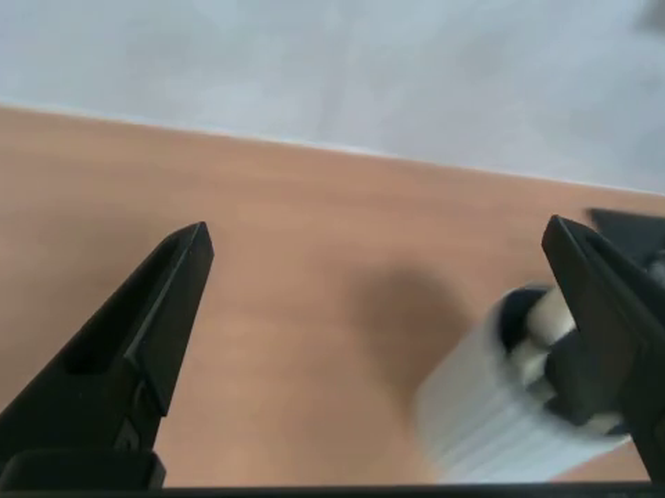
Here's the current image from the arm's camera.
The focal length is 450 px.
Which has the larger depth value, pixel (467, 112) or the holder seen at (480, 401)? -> pixel (467, 112)
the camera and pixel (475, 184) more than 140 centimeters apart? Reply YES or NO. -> NO
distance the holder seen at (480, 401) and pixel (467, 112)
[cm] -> 53.8
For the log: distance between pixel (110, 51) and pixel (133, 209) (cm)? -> 25.6
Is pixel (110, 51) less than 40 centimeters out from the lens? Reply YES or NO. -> NO
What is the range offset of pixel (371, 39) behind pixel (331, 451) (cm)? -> 18.4
